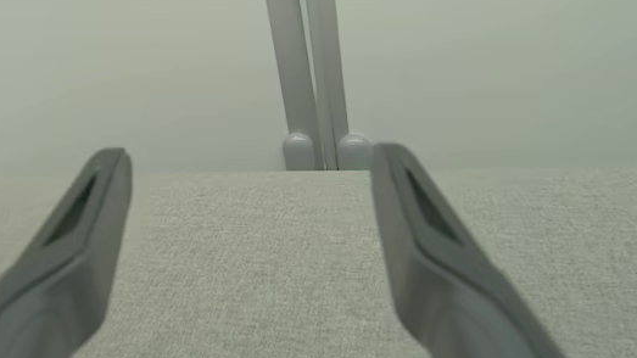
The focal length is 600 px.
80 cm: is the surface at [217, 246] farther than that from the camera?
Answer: no
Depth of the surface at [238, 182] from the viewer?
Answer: 42.2 cm
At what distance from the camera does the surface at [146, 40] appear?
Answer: 70.2 cm
